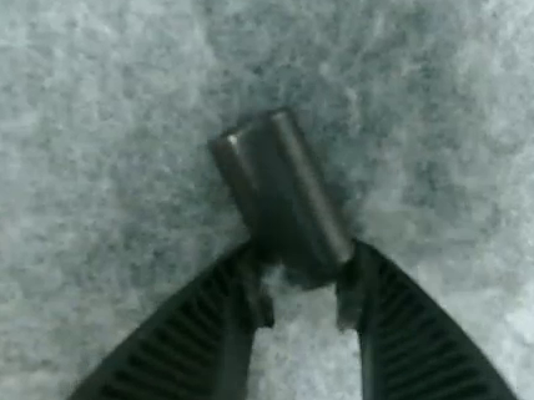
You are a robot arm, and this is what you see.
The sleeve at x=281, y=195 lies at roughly 12 centimeters from the camera.
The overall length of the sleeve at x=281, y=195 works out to 4 centimeters.
